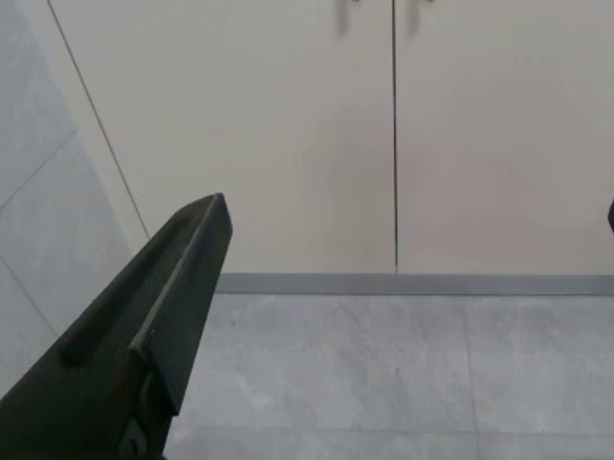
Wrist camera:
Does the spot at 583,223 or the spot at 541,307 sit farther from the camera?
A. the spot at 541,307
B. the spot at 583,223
A
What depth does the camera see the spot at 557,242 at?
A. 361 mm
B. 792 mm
B
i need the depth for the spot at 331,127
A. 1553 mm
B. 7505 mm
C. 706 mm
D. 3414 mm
C
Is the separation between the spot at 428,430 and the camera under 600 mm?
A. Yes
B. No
B
